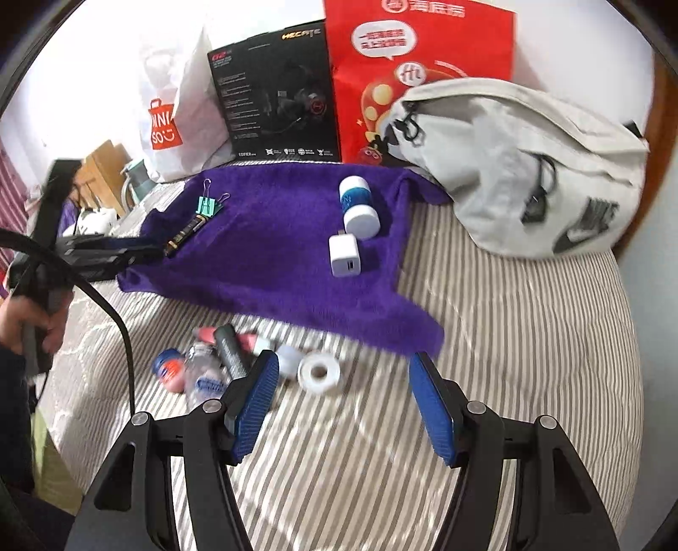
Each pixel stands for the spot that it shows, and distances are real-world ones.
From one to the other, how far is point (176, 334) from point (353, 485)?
0.728 feet

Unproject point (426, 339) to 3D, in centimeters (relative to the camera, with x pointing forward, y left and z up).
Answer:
(19.2, -6.3, -3.9)

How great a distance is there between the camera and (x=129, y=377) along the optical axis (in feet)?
0.67

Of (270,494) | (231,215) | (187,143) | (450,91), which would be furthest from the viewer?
(187,143)

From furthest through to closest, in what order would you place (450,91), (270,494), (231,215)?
(231,215)
(450,91)
(270,494)

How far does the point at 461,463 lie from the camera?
6.0 centimetres

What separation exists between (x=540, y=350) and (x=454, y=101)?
0.24 meters

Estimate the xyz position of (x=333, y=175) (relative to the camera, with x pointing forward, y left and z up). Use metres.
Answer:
(0.316, 0.014, 0.146)

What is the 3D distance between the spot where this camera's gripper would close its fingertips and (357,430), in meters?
0.08

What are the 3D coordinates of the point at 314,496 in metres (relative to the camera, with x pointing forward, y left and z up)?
(0.143, 0.022, -0.150)

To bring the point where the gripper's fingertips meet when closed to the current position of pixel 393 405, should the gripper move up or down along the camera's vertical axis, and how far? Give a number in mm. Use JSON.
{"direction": "down", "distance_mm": 52}

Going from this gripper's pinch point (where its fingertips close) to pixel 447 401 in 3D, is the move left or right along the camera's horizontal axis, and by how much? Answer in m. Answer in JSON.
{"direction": "right", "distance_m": 0.034}

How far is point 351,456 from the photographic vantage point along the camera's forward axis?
160 millimetres

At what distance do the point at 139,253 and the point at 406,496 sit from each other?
31.3cm

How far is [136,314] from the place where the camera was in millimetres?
251

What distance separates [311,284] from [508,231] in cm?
19.9

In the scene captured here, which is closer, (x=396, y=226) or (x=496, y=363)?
(x=496, y=363)

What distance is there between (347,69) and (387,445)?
39.7cm

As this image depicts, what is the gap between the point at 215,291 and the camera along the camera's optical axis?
217mm

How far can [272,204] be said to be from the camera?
326 millimetres

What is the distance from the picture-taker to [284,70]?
0.27 m

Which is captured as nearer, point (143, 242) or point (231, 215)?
point (143, 242)

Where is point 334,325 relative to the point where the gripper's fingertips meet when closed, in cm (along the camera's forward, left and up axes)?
(7.2, 0.9, 0.8)

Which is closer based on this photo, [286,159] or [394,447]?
[394,447]

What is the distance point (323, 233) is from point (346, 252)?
6.7 cm

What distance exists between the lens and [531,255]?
0.732ft

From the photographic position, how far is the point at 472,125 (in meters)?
0.19
